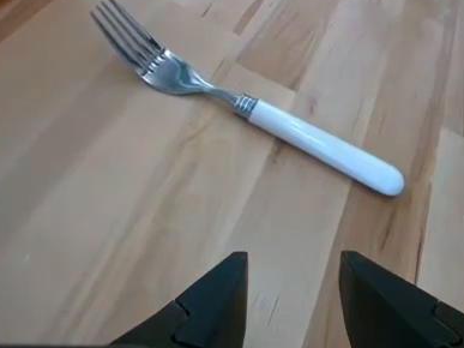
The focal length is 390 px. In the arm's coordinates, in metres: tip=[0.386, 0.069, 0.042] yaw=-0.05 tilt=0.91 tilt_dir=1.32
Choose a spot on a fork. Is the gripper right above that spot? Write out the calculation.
Fork: pixel (158, 66)
Spot straight below the gripper: (256, 317)
Offset right in the image ≈ -0.054 m
Offset up in the image ≈ 0.117 m
Image right, in the arm's axes = (cos(yaw), sin(yaw)) = (cos(-0.05), sin(-0.05)) = (0.999, -0.050)
Image up, in the arm's axes = (-sin(yaw), cos(yaw)) = (0.050, 0.999)
Move = offset right * image right + offset up * image up = -0.054 * (0.999, -0.050) + 0.117 * (0.050, 0.999) = (-0.048, 0.120) m
New position = tip + move = (0.386, 0.069) + (-0.048, 0.120) = (0.338, 0.189) m
Length of the move = sqrt((-0.048)^2 + 0.120^2) = 0.129 m
Lined up (within 0.02 m)? 0.129 >= 0.02, so no
